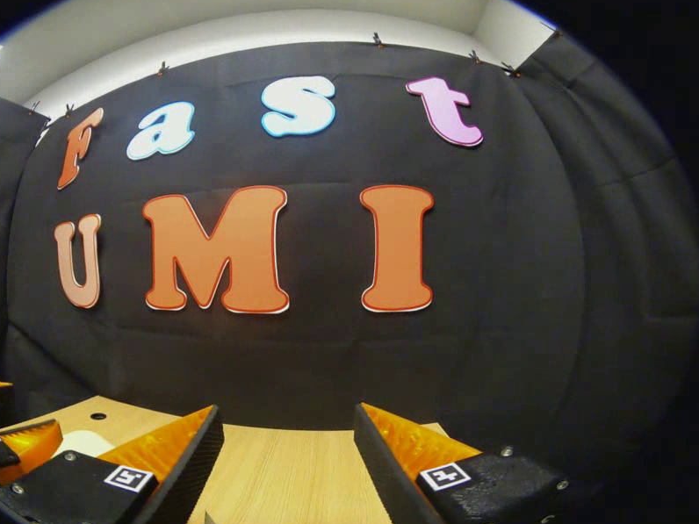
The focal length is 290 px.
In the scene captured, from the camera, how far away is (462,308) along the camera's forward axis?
60.1 cm

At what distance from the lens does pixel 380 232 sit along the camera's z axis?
1.928 ft

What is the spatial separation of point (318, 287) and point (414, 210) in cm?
27.9

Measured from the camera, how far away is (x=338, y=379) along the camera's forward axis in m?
0.588

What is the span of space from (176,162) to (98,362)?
709mm

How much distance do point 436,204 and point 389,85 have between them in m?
0.380

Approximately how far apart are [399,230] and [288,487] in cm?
63.1

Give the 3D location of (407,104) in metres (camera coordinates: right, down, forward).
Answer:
(0.169, -0.445, 0.600)

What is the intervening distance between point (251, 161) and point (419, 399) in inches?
29.33

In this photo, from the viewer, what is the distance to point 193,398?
572 mm

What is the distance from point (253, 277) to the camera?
56.9cm

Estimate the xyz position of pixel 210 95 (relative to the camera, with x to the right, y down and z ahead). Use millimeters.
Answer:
(-340, -538, 583)

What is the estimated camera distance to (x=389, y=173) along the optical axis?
0.592m

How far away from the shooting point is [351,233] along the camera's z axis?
1.919 ft

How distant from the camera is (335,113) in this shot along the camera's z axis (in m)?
0.590

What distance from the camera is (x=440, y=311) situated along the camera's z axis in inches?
23.53

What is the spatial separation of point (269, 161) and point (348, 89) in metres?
0.307

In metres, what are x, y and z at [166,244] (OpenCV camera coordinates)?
(-0.421, -0.055, 0.560)
